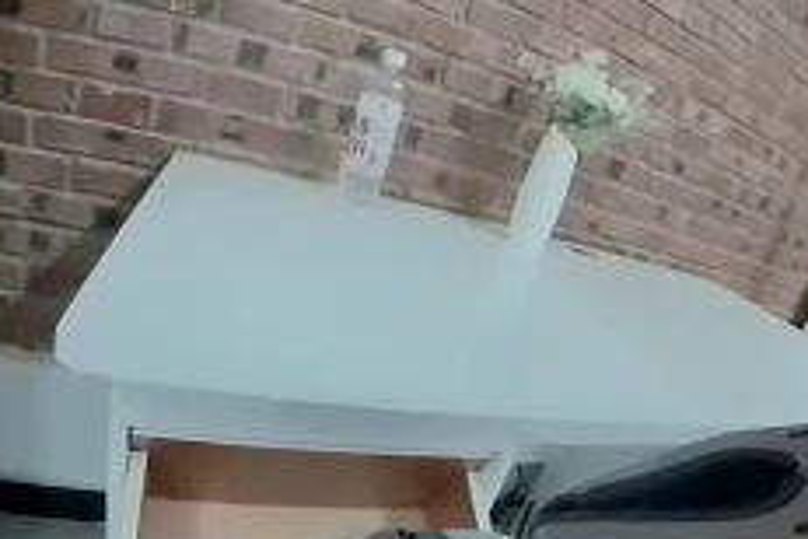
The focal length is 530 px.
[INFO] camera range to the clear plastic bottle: 0.71 meters.
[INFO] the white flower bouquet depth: 0.74 meters.
